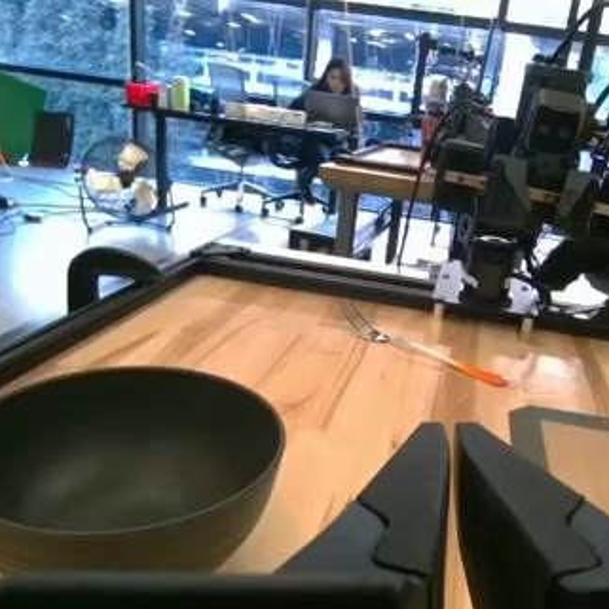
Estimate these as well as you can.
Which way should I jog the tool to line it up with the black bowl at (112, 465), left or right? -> Left
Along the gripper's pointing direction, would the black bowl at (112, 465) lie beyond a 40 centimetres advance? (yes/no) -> No
